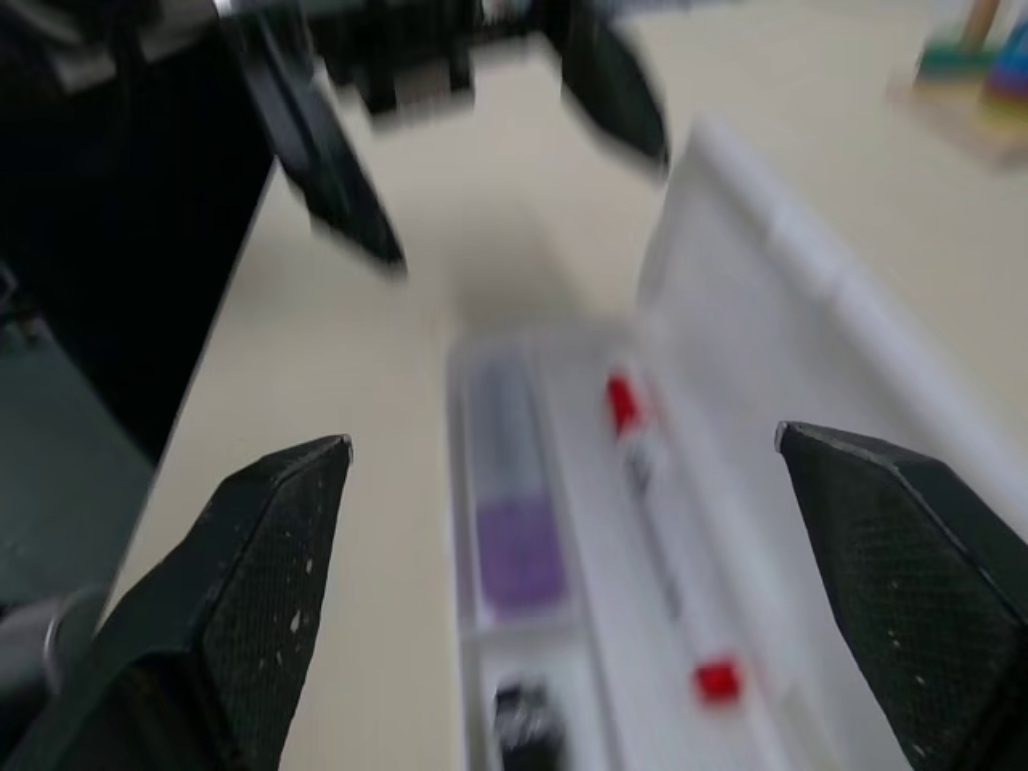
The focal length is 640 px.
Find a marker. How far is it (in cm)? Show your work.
Location: (680, 546)
Endpoints: (650, 542), (700, 526)
Apparent span = √((700 − 650)² + (542 − 526)²) = 52 px
Physical span ≈ 1.8 cm
Depth = focal length × physical span / apparent span = 640 × 1.8 / 52 = 22.2 cm
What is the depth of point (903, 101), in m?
0.449
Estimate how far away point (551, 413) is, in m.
0.255
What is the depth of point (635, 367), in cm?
26.8
